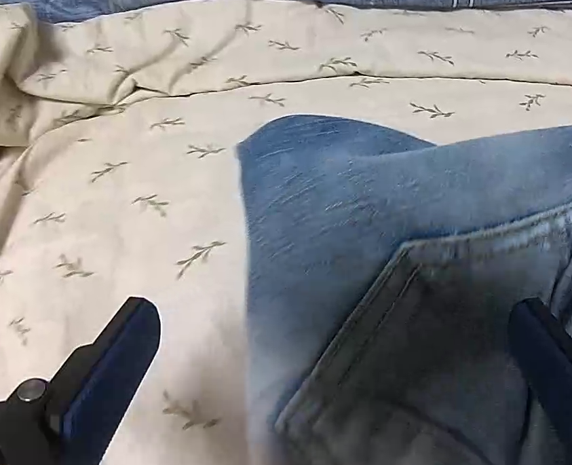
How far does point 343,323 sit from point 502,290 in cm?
4.7

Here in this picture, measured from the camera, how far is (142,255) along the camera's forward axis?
0.208m

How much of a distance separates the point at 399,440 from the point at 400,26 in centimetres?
29.3

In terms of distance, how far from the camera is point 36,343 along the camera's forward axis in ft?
0.591

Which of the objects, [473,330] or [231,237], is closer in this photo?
[473,330]

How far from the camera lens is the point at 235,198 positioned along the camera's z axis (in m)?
0.220

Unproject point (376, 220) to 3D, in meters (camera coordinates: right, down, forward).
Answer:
(0.027, -0.003, 0.120)

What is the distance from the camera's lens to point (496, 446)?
0.094 m

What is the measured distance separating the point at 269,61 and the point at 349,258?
217 mm

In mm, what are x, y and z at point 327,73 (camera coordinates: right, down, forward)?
(28, -109, 271)

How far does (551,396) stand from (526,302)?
0.094 ft

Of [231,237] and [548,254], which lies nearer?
[548,254]

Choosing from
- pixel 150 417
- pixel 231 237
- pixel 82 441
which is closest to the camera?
pixel 82 441

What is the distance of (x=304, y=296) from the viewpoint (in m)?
0.119

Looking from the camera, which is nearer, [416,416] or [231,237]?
[416,416]

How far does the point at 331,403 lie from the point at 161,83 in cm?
26.8

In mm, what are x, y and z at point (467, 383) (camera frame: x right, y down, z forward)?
(49, 44, 103)

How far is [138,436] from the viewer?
0.152 meters

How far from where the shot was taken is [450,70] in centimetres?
25.4

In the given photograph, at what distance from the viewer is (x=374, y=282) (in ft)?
0.382

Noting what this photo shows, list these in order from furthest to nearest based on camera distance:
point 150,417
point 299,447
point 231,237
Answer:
point 231,237
point 150,417
point 299,447

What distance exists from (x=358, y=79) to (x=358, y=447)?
0.770 ft

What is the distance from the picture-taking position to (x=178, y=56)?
0.305 meters
